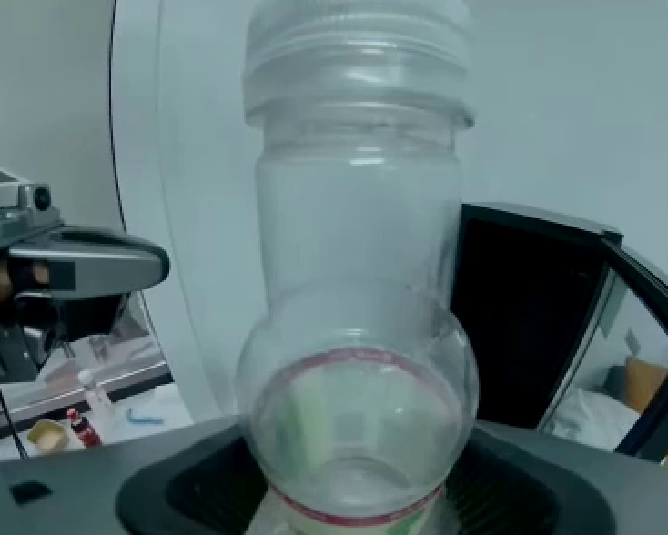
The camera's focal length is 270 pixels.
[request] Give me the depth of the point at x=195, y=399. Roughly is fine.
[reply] Along the camera's viewing axis, the point at x=195, y=399 is 74 cm out.
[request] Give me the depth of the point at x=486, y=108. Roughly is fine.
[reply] Along the camera's viewing axis, the point at x=486, y=108 is 84 cm out.
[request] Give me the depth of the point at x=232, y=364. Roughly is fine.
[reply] Along the camera's viewing axis, the point at x=232, y=364 is 78 cm out.
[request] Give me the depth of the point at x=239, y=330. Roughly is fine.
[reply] Along the camera's viewing axis, the point at x=239, y=330 is 76 cm out.
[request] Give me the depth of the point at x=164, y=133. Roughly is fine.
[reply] Along the camera's viewing axis, the point at x=164, y=133 is 54 cm out.
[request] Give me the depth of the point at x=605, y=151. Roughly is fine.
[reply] Along the camera's viewing axis, the point at x=605, y=151 is 56 cm out.
